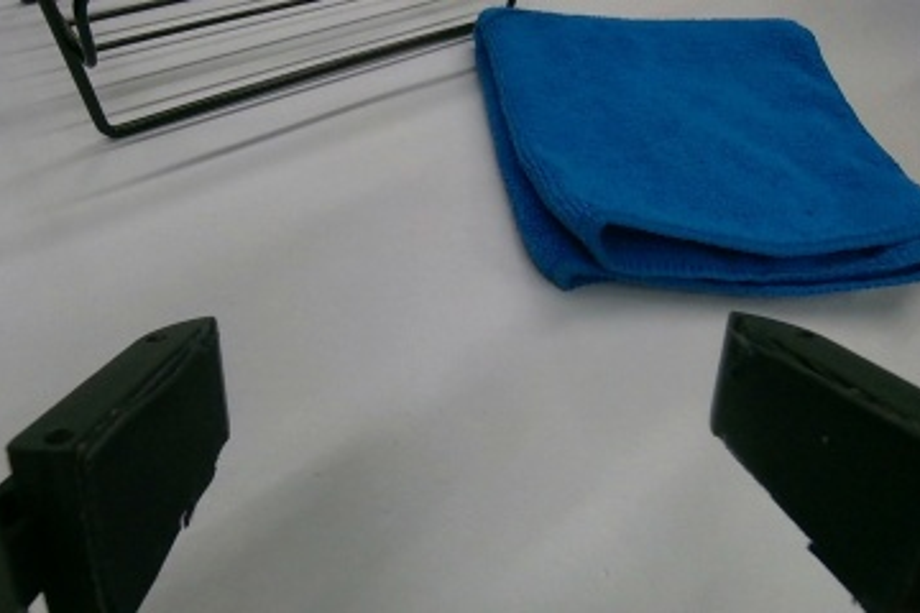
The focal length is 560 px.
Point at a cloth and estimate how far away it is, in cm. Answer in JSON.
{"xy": [701, 141], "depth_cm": 21.3}
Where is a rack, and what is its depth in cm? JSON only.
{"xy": [254, 65], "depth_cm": 23.3}
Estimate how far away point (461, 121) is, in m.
0.227
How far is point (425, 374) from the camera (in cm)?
15.7
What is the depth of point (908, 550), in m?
0.062
